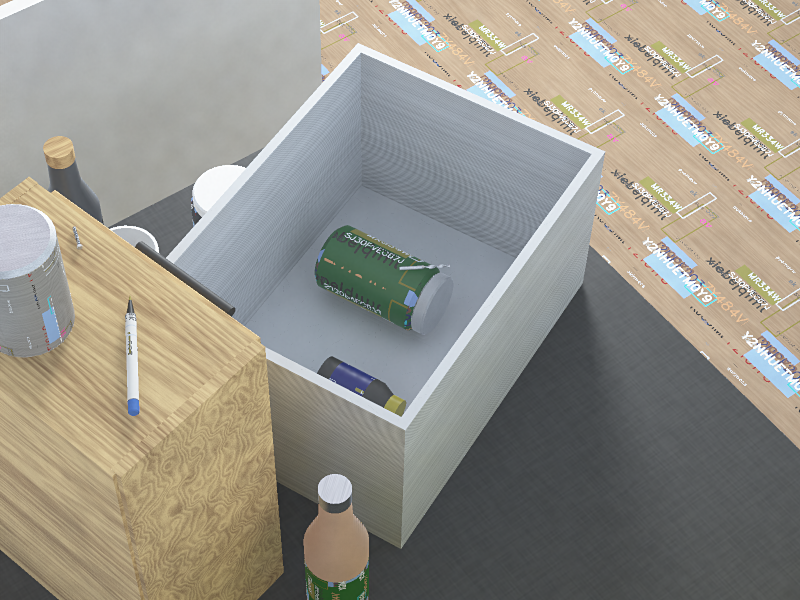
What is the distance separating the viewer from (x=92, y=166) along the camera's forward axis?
7.093 ft

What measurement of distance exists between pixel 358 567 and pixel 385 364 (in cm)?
34.0

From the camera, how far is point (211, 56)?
216.1 cm

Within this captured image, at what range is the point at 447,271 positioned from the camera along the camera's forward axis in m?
1.869

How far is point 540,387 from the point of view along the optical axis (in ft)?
5.832

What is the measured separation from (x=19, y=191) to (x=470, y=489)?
566mm

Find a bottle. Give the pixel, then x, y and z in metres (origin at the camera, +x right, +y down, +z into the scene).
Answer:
(336,546), at (-0.057, 0.220, 1.469)

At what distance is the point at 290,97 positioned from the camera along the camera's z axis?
7.615 feet

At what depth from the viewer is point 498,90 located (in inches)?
123.61

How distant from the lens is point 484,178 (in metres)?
1.811

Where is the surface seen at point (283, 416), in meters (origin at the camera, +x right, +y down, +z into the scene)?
(-0.113, 0.113, 1.589)

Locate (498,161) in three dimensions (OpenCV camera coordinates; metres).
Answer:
(0.107, -0.150, 1.778)

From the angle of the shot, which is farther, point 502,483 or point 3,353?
point 502,483

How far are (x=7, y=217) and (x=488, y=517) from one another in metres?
0.638

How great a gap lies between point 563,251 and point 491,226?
0.165 m

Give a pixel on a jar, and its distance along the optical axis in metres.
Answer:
(382,281), 1.771 metres

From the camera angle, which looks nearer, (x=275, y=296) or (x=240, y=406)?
(x=240, y=406)

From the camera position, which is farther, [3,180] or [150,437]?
[3,180]

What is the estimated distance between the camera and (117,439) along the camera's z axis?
50.20 inches
